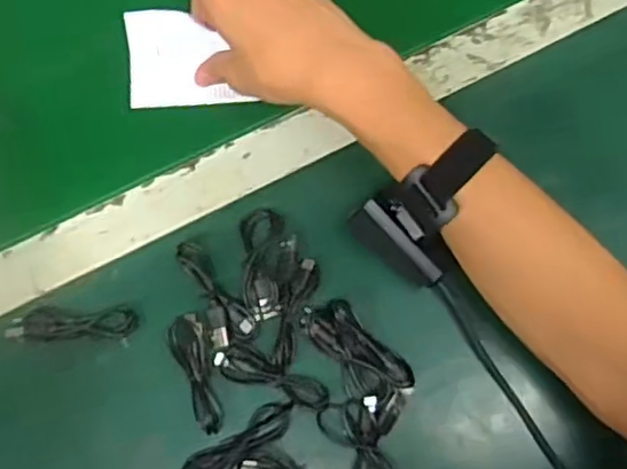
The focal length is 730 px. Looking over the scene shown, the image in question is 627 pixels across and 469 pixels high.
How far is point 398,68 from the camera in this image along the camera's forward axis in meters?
0.424

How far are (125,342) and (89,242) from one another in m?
0.070

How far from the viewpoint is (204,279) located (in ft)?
1.551

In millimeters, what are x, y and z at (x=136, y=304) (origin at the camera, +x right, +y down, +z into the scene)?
(-117, 46, 483)

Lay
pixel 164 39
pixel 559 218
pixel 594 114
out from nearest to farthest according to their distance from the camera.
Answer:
1. pixel 559 218
2. pixel 164 39
3. pixel 594 114

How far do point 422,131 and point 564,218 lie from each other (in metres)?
0.096

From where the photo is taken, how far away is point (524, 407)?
18.01 inches

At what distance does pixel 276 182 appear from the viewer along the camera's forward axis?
1.633 ft

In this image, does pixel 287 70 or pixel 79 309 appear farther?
pixel 79 309

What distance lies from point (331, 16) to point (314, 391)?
0.764 ft

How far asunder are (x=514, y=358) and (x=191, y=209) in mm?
233

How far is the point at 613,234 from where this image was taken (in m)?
0.787

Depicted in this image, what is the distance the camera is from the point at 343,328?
0.465 meters

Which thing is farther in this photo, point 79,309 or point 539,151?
point 539,151

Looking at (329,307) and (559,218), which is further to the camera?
(329,307)

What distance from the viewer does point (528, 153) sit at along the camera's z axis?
0.830 meters

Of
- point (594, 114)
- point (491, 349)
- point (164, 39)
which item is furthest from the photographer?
point (594, 114)

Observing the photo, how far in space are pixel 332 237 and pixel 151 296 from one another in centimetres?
12.7

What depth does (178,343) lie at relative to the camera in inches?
18.25

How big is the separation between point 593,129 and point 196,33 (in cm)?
45.1

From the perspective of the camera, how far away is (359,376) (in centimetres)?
46.4

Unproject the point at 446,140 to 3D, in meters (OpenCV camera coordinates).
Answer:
(0.075, -0.053, 0.409)

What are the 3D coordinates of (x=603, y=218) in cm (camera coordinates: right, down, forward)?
(32.0, -1.8, 79.0)
